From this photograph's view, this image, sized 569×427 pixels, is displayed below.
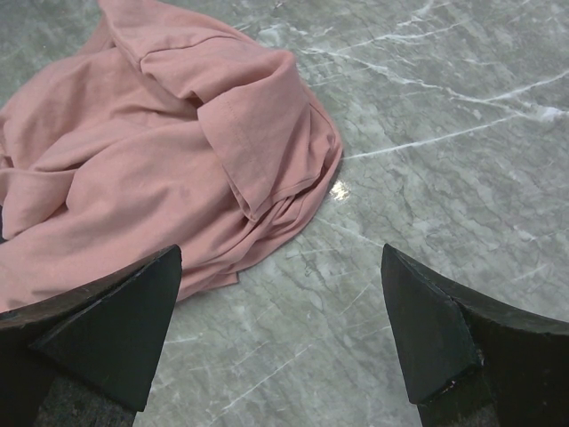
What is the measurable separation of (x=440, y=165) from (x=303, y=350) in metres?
0.187

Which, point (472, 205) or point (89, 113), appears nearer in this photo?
point (472, 205)

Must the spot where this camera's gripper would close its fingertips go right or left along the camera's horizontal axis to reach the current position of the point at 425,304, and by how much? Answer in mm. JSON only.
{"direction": "right", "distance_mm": 43}

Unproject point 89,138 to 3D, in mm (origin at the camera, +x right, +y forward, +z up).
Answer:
(-164, 281, 59)

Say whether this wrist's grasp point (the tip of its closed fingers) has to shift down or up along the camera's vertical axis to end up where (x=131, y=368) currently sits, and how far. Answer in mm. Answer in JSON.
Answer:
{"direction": "down", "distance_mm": 29}

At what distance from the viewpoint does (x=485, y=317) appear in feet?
0.245

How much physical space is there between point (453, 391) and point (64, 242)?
27.4cm

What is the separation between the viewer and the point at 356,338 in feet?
0.897

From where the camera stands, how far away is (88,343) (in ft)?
0.272

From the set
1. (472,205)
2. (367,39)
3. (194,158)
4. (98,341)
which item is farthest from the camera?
(367,39)

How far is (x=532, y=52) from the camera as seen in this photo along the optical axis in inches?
11.58

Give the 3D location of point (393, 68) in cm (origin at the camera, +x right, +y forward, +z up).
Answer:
(9.1, 31.0, 12.7)

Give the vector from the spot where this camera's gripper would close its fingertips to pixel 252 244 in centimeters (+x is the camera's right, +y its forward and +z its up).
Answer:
(-2.5, 12.4, -0.7)

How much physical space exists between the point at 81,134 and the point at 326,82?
0.218m

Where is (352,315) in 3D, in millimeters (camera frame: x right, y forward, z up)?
(49, 277, -82)

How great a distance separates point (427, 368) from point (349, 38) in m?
0.304

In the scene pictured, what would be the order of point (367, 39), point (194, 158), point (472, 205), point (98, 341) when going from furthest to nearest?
point (367, 39) > point (472, 205) > point (194, 158) > point (98, 341)

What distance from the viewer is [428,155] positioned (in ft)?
0.955

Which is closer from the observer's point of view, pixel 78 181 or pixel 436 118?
pixel 78 181

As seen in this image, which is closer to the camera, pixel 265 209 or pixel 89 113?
pixel 265 209

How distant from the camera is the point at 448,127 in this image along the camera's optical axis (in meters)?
0.293

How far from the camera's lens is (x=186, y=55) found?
272mm

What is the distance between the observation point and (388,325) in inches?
10.69

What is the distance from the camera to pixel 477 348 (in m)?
0.071

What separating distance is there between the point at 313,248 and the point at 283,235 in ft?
0.090

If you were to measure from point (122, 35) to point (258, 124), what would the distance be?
0.149 metres

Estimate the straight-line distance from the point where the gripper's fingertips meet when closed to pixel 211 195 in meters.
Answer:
0.125
